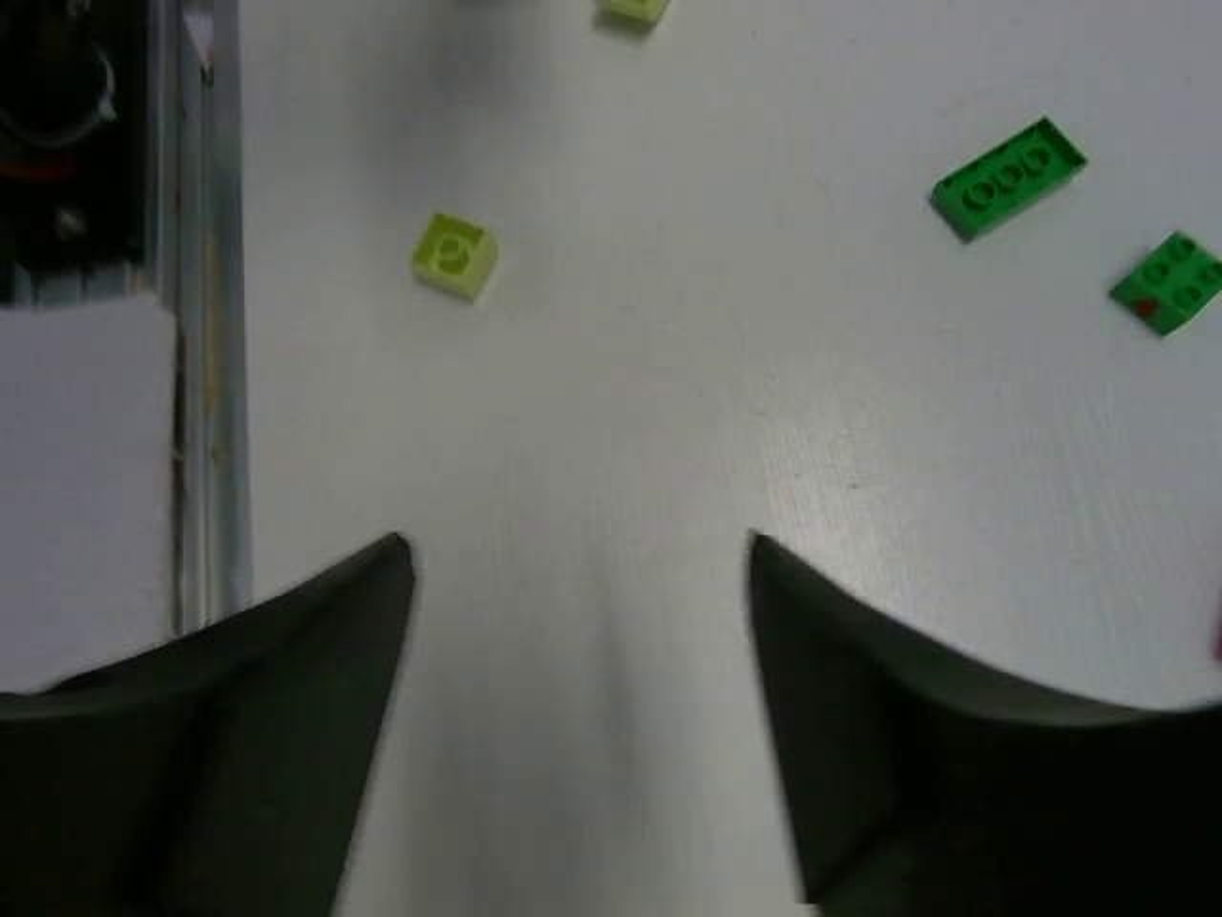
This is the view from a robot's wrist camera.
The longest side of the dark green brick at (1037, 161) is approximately 68 millimeters.
